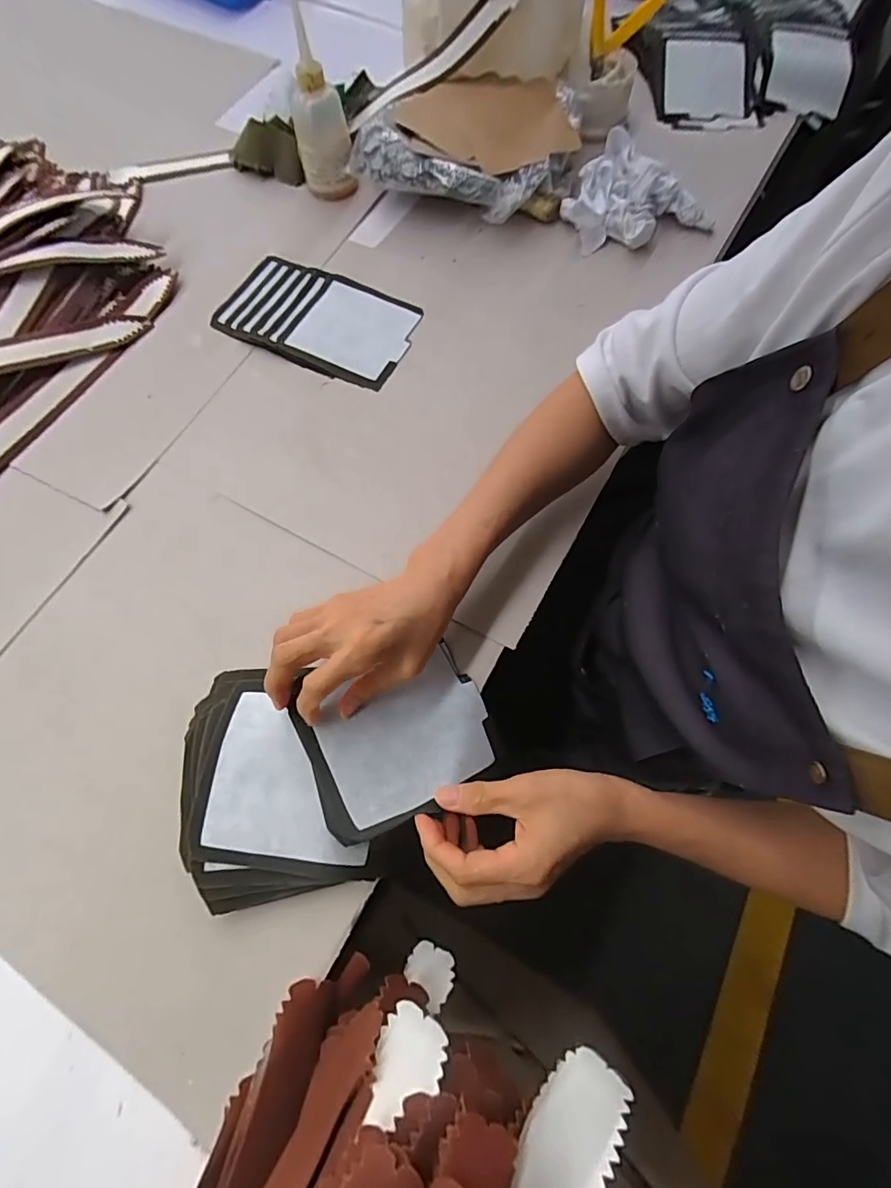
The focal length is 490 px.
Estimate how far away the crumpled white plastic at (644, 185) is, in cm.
58.9
